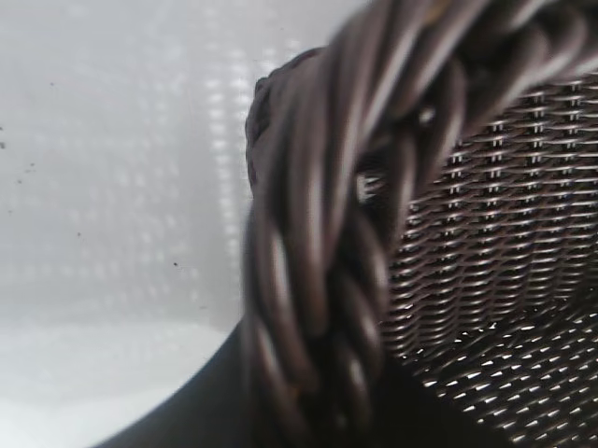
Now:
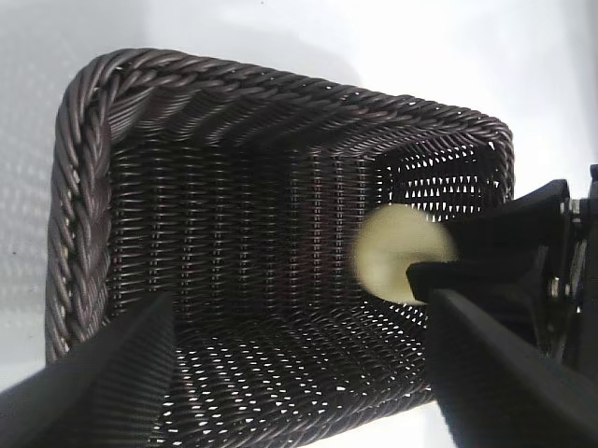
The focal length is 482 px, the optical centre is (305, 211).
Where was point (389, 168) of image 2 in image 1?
out of view
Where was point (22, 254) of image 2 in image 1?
[188, 270]
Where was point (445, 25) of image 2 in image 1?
out of view
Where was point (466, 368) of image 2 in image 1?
on the gripper
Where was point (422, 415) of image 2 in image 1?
out of view
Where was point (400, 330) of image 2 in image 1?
out of view
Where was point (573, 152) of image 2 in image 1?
out of view
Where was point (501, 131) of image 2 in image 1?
out of view
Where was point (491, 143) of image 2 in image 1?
out of view
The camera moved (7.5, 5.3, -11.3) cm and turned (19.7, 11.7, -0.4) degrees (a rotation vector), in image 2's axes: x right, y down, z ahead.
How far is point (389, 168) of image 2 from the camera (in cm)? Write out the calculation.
Same point in image 1: out of view, so can't triangulate
Depth by eye ≈ 37.6 cm
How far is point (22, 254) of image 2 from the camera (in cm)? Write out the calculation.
Same point in image 1: (188, 270)
Lens distortion: small
Without the rotation = (188, 270) rotated by (-19.7, -11.7, 0.4) degrees = (53, 465)
Shift in y = 465 - 254 = 211 px
Pixels from centre = 465 - 211 = 254 px
Depth = (focal length · move down - pixels from centre · move ahead) / shift = (482 · 5.3 - 254 · (-11.3)) / 211 = (2554.6 - (-2870.2)) / 211 = 5424.8 / 211 = 25.7 cm
